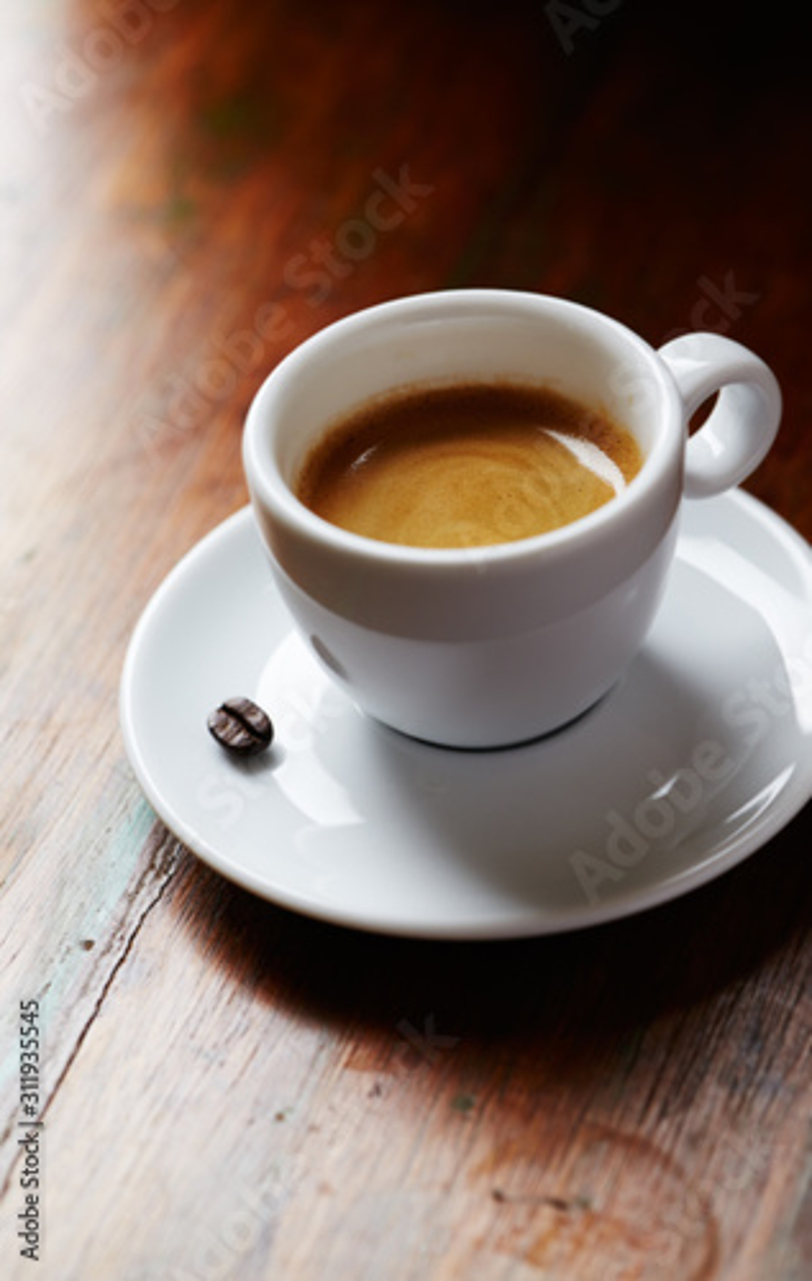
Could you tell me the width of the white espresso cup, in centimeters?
6.6

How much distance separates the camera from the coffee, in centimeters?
38.5

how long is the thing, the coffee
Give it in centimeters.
5.5

